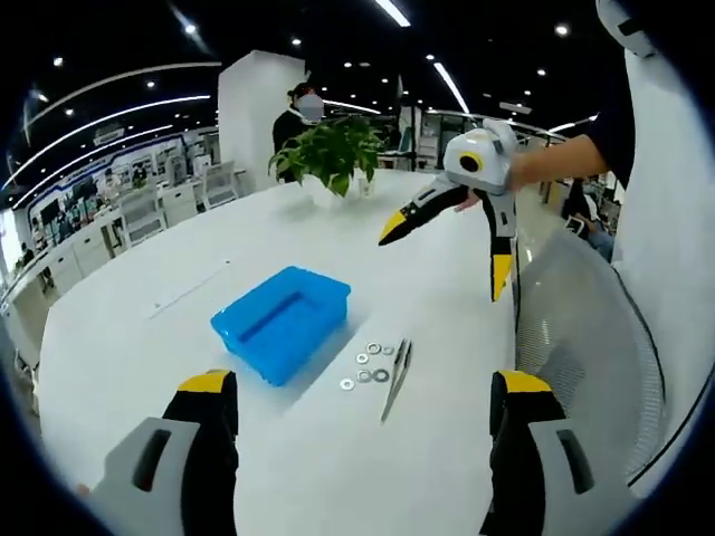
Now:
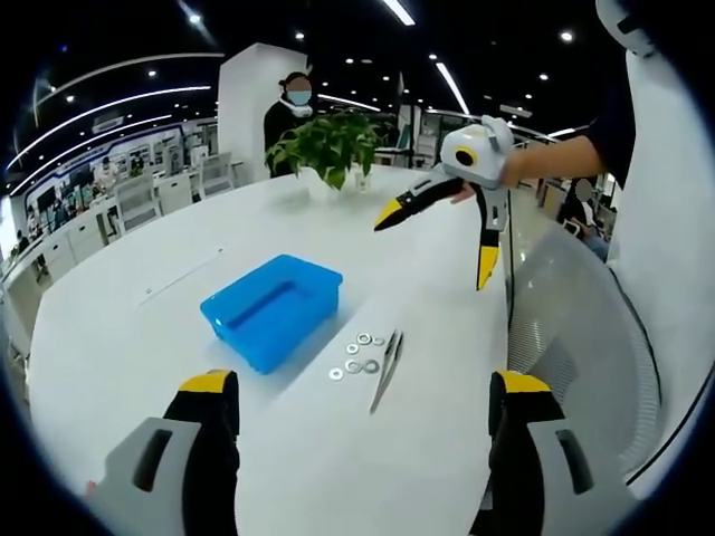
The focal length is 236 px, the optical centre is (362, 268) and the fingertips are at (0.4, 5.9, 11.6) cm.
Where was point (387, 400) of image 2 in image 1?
[397, 408]
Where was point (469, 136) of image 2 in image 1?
[473, 141]
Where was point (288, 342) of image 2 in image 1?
[299, 353]
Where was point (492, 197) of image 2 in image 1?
[499, 203]
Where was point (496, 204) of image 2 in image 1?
[504, 210]
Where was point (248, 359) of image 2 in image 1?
[260, 371]
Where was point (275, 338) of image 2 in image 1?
[286, 351]
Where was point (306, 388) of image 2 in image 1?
[318, 398]
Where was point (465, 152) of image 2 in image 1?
[470, 157]
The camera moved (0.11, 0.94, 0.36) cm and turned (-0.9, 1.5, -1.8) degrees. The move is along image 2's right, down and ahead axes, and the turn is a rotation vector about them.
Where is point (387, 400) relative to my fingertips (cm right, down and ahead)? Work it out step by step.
In image 1: (397, 408)
Lens distortion: too large to triangulate
Depth by eye ~ 21.7 cm
Right of the camera ~ 2.6 cm
Down from the camera ~ 13.7 cm
Offset = (right, down, depth) - fingertips = (2.6, 13.7, 21.7) - (0.4, 5.9, 11.6) = (2.2, 7.8, 10.1) cm
Between the fingers? no
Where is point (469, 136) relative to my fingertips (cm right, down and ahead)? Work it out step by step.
In image 1: (473, 141)
Lens distortion: too large to triangulate
Depth by eye ~ 21.1 cm
Right of the camera ~ 11.8 cm
Down from the camera ~ -14.5 cm
Offset = (right, down, depth) - fingertips = (11.8, -14.5, 21.1) - (0.4, 5.9, 11.6) = (11.4, -20.4, 9.5) cm
Between the fingers? no
